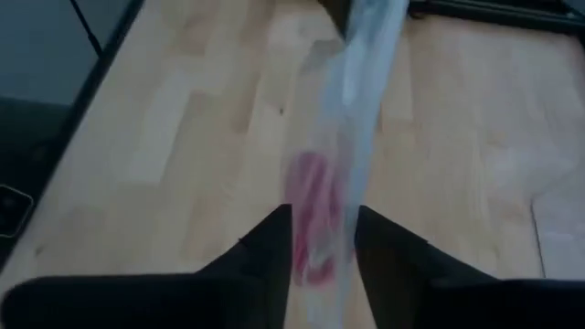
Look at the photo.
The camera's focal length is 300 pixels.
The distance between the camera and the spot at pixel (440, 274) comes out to 5.9 cm.
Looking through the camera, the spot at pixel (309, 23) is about 46.8 cm away.
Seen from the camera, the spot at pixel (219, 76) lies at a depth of 40.9 cm.
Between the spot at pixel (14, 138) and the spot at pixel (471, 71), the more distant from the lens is the spot at pixel (471, 71).
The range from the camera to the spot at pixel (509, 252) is 33.0 cm.
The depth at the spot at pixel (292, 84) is 41.2 cm.
